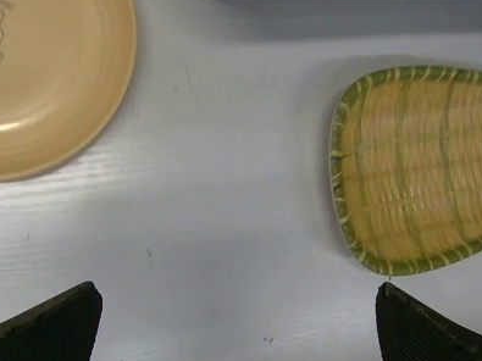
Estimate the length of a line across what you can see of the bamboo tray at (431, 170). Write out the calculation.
Real size ≈ 16.5 cm
Opposite edges: (425, 65), (440, 266)
Size in the image = √((440 - 425)² + (266 - 65)²) = 202 px
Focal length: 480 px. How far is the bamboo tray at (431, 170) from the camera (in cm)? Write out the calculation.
Depth = focal length · real size / size in the image = 480 · 16.5 / 202 = 39.2 cm
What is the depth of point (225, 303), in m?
0.38
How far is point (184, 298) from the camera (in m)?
0.37
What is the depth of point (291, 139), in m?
0.39
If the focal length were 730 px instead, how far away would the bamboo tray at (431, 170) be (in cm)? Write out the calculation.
Depth = focal length · real size / size in the image = 730 · 16.5 / 202 = 59.6 cm
